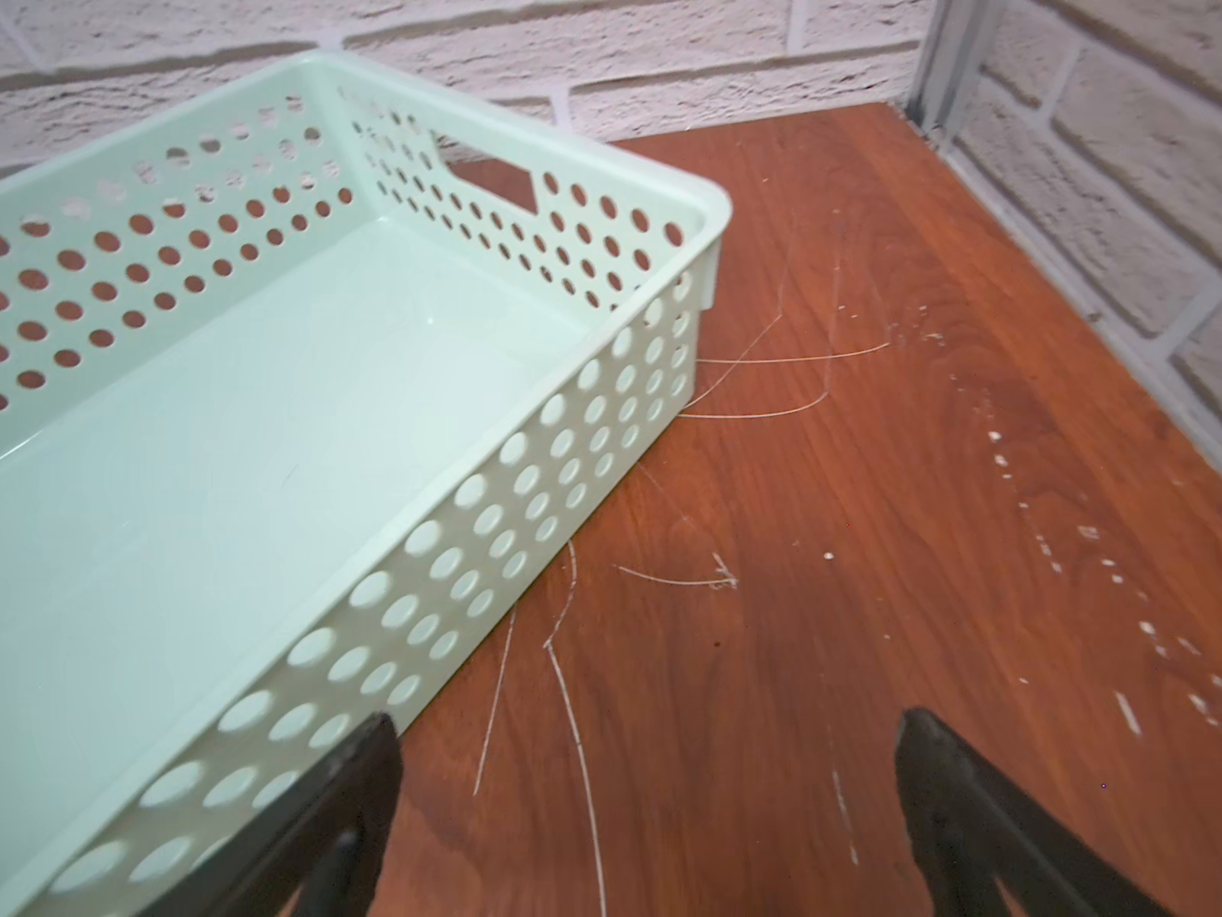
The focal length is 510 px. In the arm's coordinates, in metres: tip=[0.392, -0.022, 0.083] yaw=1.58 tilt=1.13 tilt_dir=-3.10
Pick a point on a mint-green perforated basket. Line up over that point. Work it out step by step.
Mint-green perforated basket: pixel (619, 383)
Where the gripper would land: (682, 799)
Offset right in the image: about -0.015 m
Offset up in the image: about 0.095 m
Image right, in the arm's axes = (cos(yaw), sin(yaw)) = (cos(1.58), sin(1.58)) = (-0.009, 1.000)
Image up, in the arm's axes = (-sin(yaw), cos(yaw)) = (-1.000, -0.009)
Move = offset right * image right + offset up * image up = -0.015 * (-0.009, 1.000) + 0.095 * (-1.000, -0.009) = (-0.095, -0.016) m
New position = tip + move = (0.392, -0.022) + (-0.095, -0.016) = (0.297, -0.038) m
Length of the move = sqrt((-0.095)^2 + (-0.016)^2) = 0.096 m
Lined up already (within 0.02 m)? 0.096 >= 0.02, so no
